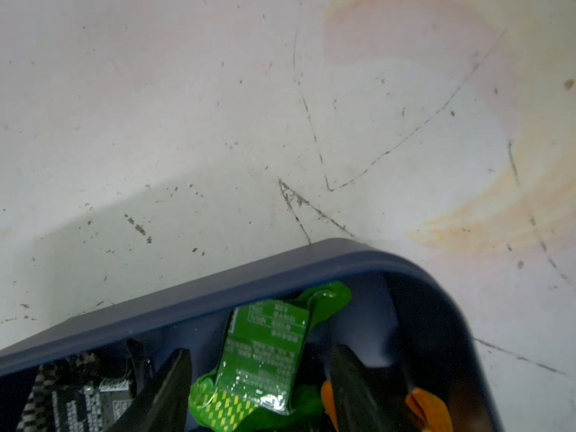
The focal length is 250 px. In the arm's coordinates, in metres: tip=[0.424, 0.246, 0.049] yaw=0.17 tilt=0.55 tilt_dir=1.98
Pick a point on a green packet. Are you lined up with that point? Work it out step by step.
Green packet: at (264, 359)
Where the gripper would land: (263, 351)
Error right in the picture ≈ 0.000 m
Error up in the picture ≈ -0.003 m
Picture right, in the arm's axes = (cos(yaw), sin(yaw)) = (cos(0.17), sin(0.17)) = (0.986, 0.169)
Picture up, in the arm's axes = (-sin(yaw), cos(yaw)) = (-0.169, 0.986)
Move = error right * picture right + error up * picture up = 0.000 * (0.986, 0.169) + (-0.003) * (-0.169, 0.986) = (0.001, -0.003) m
New position = tip + move = (0.424, 0.246) + (0.001, -0.003) = (0.425, 0.243) m
Length of the move = sqrt(0.001^2 + (-0.003)^2) = 0.003 m
Lined up (within 0.02 m)? 0.003 < 0.02, so yes
